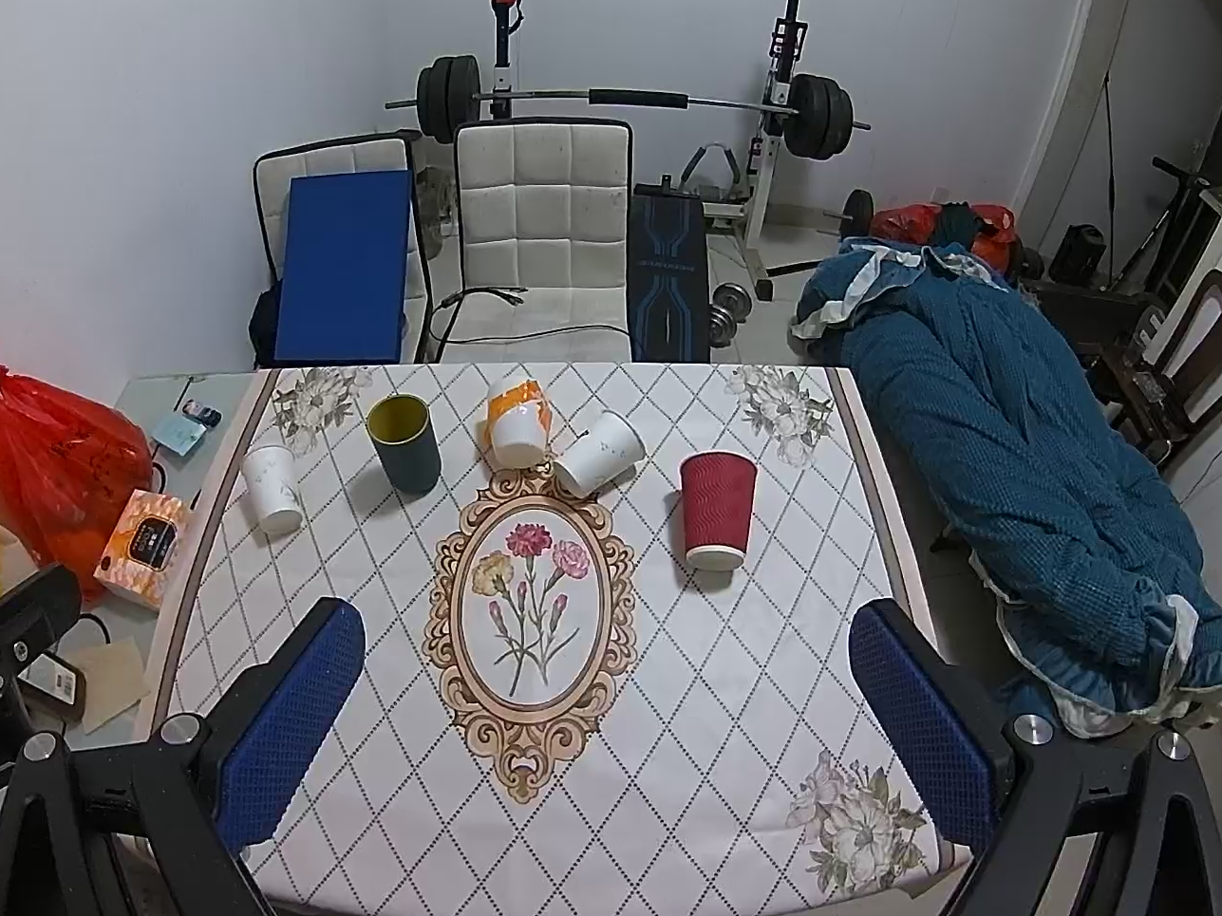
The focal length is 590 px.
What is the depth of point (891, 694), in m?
0.090
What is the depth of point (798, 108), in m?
1.744
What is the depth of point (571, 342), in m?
1.281
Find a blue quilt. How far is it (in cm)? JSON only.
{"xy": [1072, 520], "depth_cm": 98.1}
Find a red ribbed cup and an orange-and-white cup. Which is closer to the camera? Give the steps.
Red ribbed cup: at (718, 481), depth ≈ 59.9 cm
Orange-and-white cup: at (517, 404), depth ≈ 66.2 cm
Compare the depths: 59.9 < 66.2
Answer: red ribbed cup
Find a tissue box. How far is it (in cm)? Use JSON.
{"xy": [138, 554], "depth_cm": 51.5}
